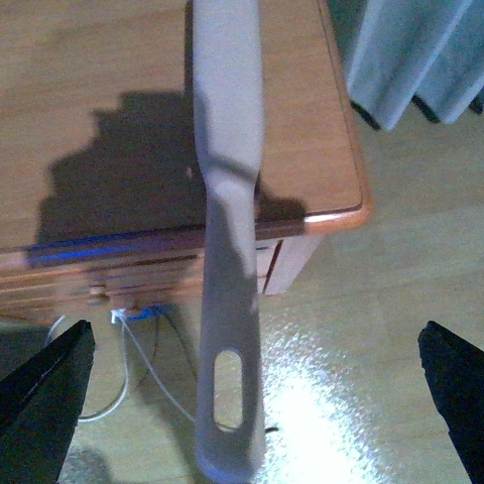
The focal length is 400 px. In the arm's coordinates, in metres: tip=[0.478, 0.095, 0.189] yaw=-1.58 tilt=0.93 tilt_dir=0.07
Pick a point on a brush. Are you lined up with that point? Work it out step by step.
Brush: at (226, 292)
Where the gripper would land, going straight down: (253, 366)
Offset right in the picture ≈ -0.011 m
Offset up in the picture ≈ 0.030 m
Picture right, in the arm's axes = (cos(yaw), sin(yaw)) = (cos(-1.58), sin(-1.58)) = (-0.009, -1.000)
Picture up, in the arm's axes = (-sin(yaw), cos(yaw)) = (1.000, -0.009)
Move = offset right × picture right + offset up × picture up = -0.011 × (-0.009, -1.000) + 0.030 × (1.000, -0.009) = (0.030, 0.011) m
New position = tip + move = (0.478, 0.095) + (0.030, 0.011) = (0.508, 0.106) m
Length of the move = √(0.030² + 0.011²) = 0.032 m
Lined up (within 0.02 m)? 0.032 ≥ 0.02, so no
